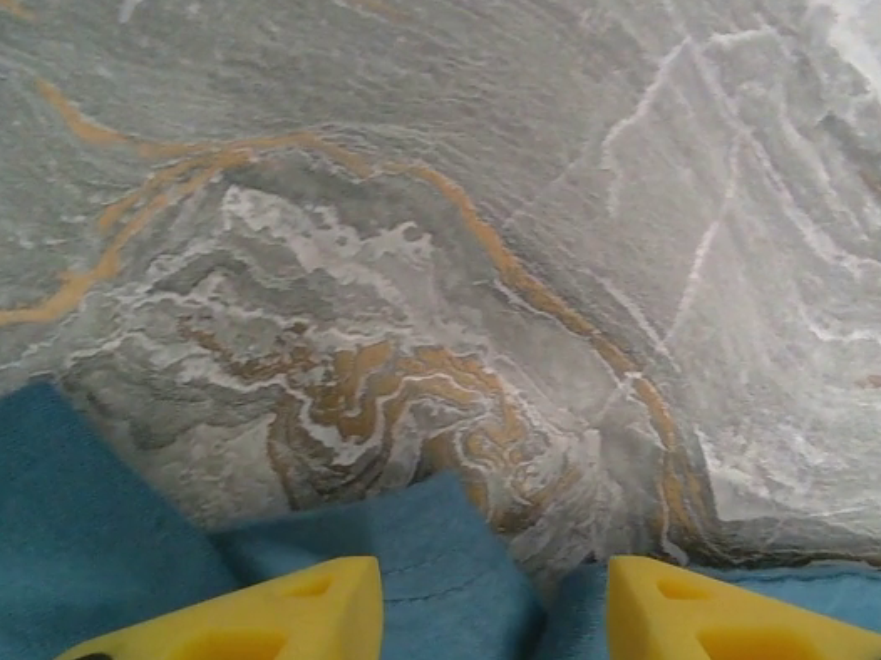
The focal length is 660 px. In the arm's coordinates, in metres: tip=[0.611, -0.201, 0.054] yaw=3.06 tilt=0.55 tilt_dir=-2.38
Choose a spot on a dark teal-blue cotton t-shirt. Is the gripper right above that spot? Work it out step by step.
Dark teal-blue cotton t-shirt: at (443, 563)
Spot straight below the gripper: (444, 544)
Offset right in the image ≈ 0.000 m
Offset up in the image ≈ -0.003 m
Image right, in the arm's axes = (cos(yaw), sin(yaw)) = (cos(3.06), sin(3.06)) = (-0.997, 0.082)
Image up, in the arm's axes = (-sin(yaw), cos(yaw)) = (-0.082, -0.997)
Move = offset right × image right + offset up × image up = 0.000 × (-0.997, 0.082) + (-0.003) × (-0.082, -0.997) = (0.000, 0.003) m
Goal = tip + move = (0.611, -0.201) + (0.000, 0.003) = (0.611, -0.198) m
Length of the move = √(0.000² + 0.003²) = 0.003 m
Lined up (within 0.02 m)? 0.003 < 0.02, so yes
